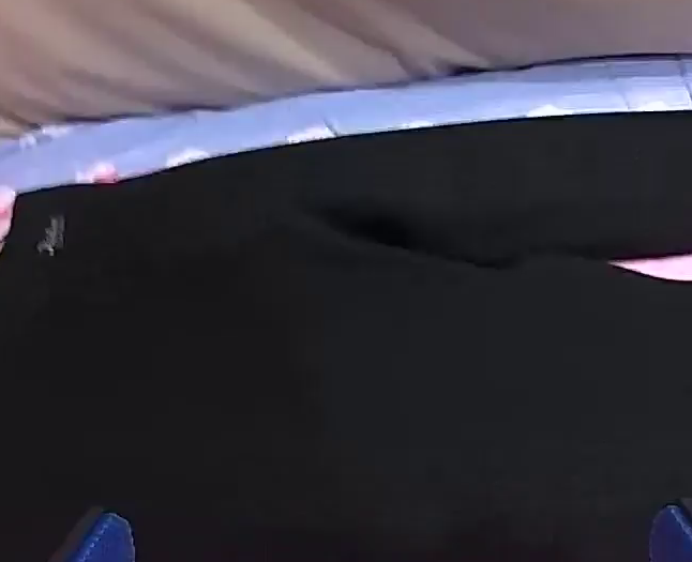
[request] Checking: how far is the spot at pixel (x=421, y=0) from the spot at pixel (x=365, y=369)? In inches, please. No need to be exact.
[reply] Around 14 in.
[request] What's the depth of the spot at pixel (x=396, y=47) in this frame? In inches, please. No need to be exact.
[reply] 21 in or so.
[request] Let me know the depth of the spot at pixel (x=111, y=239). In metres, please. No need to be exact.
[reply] 0.37 m.
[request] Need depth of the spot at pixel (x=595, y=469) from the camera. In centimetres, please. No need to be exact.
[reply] About 21 cm from the camera.
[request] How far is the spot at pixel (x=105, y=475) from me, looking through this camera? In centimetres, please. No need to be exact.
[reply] Roughly 23 cm from the viewpoint.
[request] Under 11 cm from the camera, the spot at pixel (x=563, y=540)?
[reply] No.
